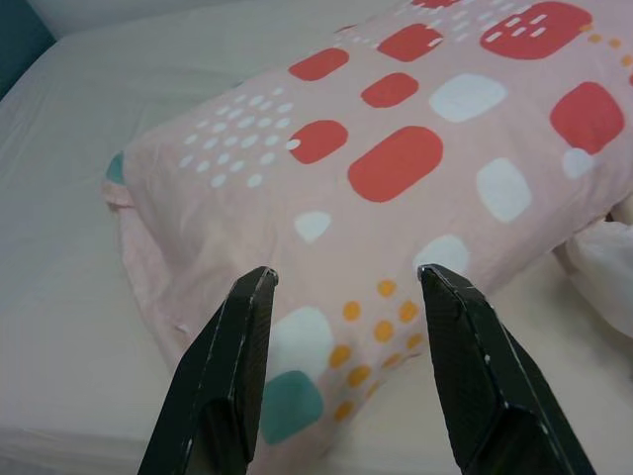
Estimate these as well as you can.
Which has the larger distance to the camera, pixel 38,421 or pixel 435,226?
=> pixel 38,421
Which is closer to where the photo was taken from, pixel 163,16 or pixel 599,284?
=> pixel 599,284
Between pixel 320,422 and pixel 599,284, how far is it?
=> approx. 258 mm
